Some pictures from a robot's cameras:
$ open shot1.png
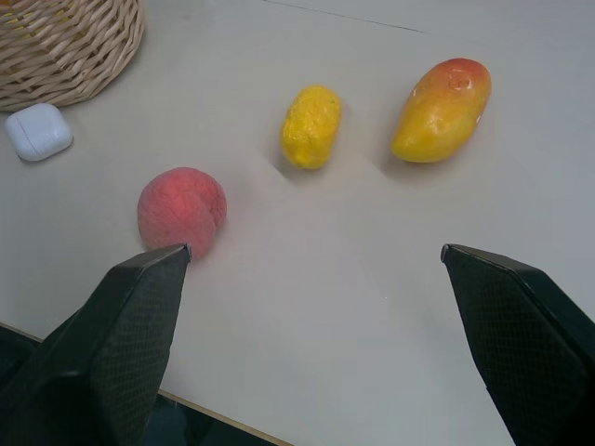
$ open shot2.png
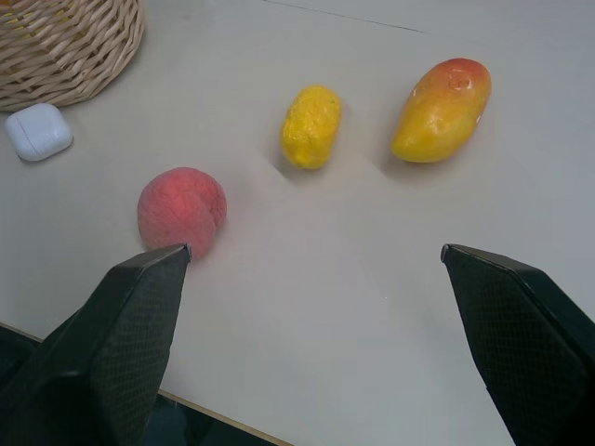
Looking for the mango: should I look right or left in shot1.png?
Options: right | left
right
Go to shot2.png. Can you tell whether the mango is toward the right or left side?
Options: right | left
right
